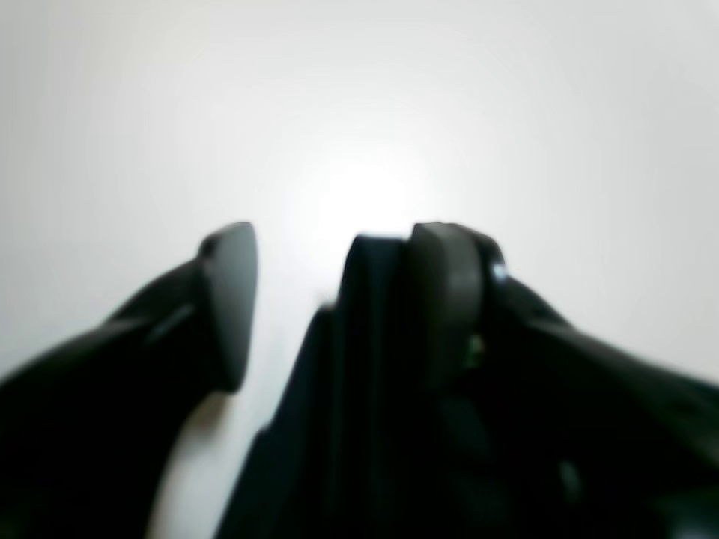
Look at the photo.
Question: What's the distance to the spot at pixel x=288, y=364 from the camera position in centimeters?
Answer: About 13.4 centimeters from the camera.

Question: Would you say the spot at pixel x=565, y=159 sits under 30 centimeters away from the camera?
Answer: Yes.

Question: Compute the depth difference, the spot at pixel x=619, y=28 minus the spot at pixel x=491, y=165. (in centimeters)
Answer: by 3.4 centimeters

